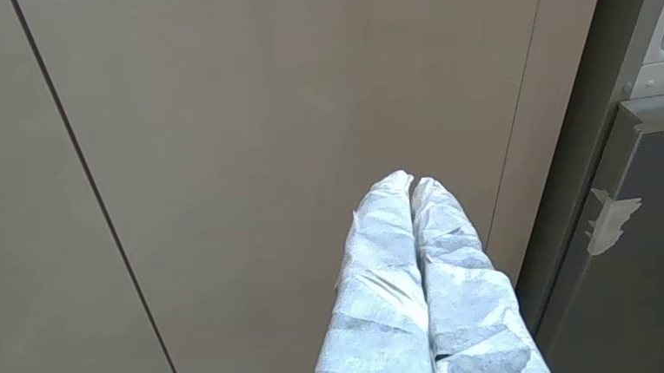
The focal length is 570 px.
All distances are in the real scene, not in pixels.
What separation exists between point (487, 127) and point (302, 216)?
231 mm

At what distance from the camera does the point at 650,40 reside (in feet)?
1.925

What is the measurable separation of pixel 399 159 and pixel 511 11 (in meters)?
0.189

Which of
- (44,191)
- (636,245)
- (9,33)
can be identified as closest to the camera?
(9,33)

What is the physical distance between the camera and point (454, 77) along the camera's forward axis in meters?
0.583

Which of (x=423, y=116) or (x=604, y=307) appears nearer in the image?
(x=423, y=116)

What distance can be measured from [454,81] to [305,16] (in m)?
0.171

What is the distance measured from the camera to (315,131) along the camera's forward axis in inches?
23.11

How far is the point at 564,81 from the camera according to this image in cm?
61.9

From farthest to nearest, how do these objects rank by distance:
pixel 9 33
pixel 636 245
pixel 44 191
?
pixel 636 245 > pixel 44 191 > pixel 9 33

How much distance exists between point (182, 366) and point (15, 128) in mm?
420

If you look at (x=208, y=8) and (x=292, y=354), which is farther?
(x=292, y=354)

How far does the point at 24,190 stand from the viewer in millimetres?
554

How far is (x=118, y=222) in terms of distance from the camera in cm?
60.5

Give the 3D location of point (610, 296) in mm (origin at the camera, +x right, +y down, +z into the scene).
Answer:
(390, 153, 778)

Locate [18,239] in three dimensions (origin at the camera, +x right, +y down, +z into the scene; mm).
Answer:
(-319, 55, 591)

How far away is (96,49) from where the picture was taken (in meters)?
0.484

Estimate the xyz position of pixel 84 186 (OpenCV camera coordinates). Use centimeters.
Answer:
(-24.0, 0.1, 56.6)

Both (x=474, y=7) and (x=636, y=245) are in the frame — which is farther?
(x=636, y=245)

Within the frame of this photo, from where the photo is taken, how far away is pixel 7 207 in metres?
0.562

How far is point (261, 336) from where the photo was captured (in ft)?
2.597

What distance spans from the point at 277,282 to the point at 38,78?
1.179ft

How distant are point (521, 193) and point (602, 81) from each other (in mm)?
166
